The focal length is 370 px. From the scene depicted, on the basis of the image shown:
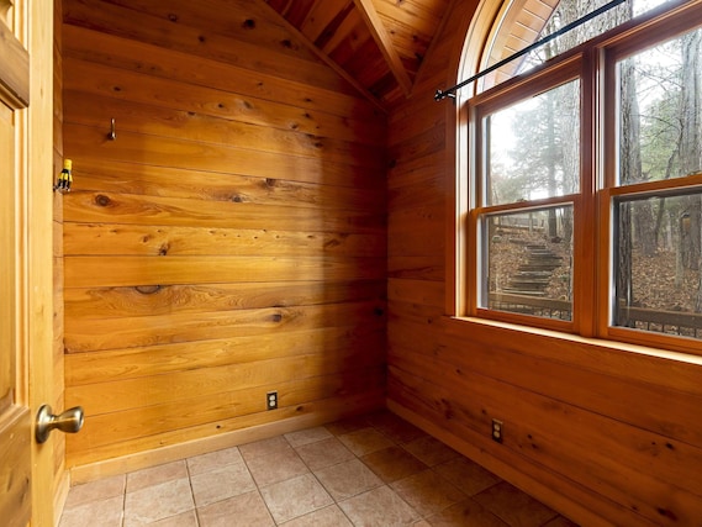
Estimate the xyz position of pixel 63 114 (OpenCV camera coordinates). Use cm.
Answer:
(-144, -75, 188)

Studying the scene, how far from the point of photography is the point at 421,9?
2.25m

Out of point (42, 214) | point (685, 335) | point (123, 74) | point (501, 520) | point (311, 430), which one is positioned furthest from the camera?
point (311, 430)

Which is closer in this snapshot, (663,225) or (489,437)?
(663,225)

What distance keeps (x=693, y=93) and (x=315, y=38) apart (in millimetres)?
2101

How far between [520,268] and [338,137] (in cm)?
151

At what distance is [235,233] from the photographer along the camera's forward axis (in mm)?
2309

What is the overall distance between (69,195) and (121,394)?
1.09 metres

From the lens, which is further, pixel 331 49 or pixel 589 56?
pixel 331 49

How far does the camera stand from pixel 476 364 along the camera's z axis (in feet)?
6.84

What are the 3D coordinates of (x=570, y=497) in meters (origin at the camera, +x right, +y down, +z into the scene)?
(0.99, 1.05, 1.66)

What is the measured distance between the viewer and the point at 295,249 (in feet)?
8.21

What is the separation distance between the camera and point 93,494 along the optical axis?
1.87 meters

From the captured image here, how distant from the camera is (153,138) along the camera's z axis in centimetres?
210

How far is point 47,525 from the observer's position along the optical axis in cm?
71

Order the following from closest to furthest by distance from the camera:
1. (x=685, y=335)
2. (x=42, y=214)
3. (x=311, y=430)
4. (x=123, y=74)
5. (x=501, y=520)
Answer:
(x=42, y=214) < (x=685, y=335) < (x=501, y=520) < (x=123, y=74) < (x=311, y=430)

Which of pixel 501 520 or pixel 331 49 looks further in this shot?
pixel 331 49

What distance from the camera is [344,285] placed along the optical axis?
2.69 metres

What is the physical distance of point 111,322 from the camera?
201 cm

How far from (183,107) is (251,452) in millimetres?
2086

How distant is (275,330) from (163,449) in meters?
0.91

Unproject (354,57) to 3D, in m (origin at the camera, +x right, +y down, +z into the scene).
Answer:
(0.03, -1.41, 2.54)

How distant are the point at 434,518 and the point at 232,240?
1.82 meters
